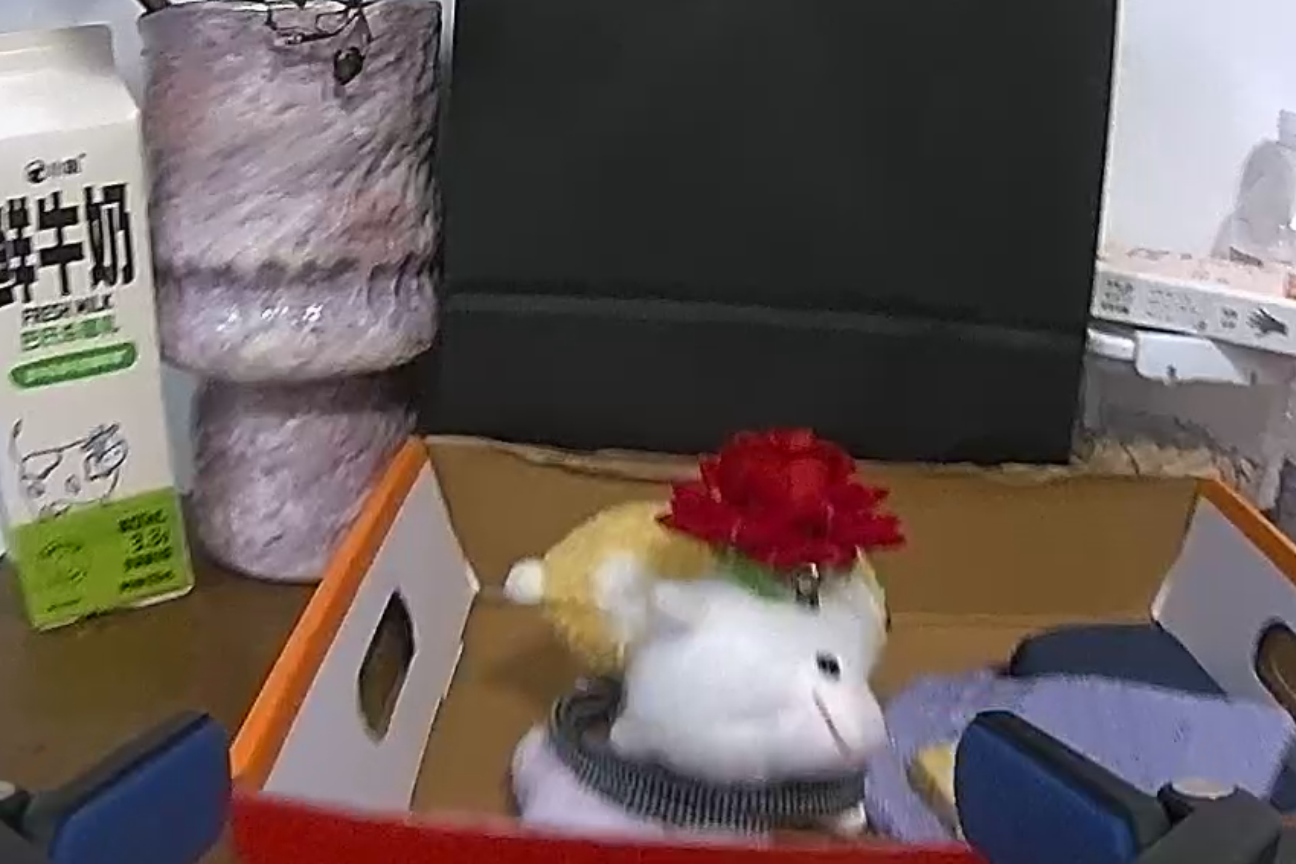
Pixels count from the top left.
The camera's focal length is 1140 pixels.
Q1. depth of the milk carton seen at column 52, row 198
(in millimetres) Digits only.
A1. 376

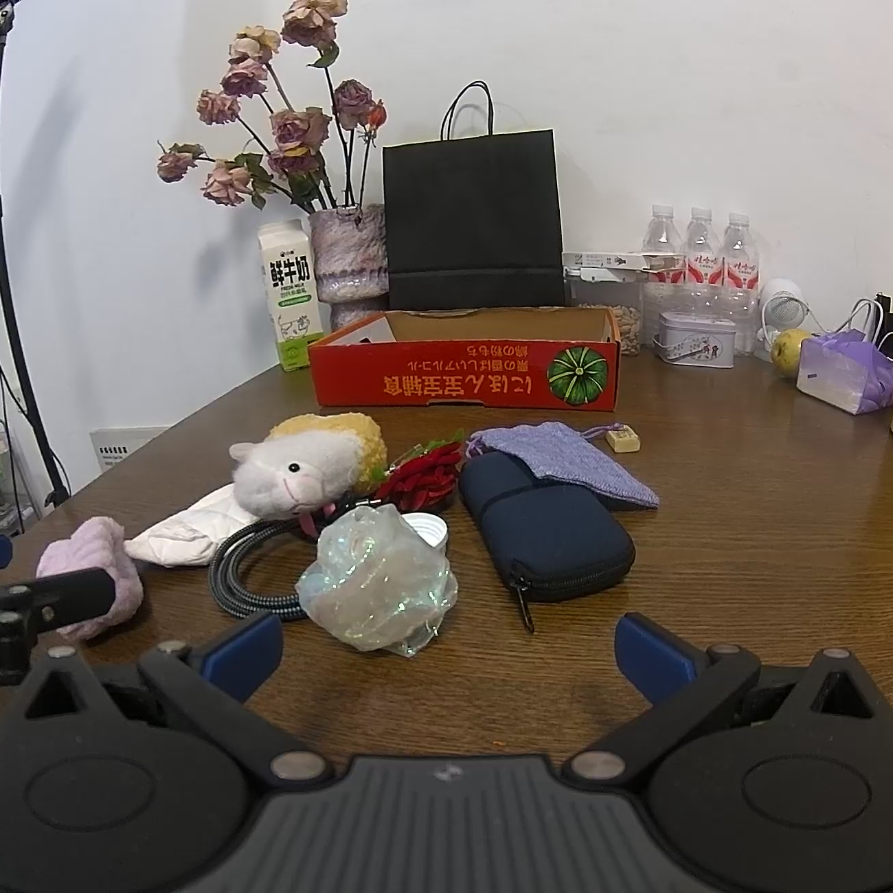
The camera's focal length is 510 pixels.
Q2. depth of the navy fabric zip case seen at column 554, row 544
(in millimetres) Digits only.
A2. 250

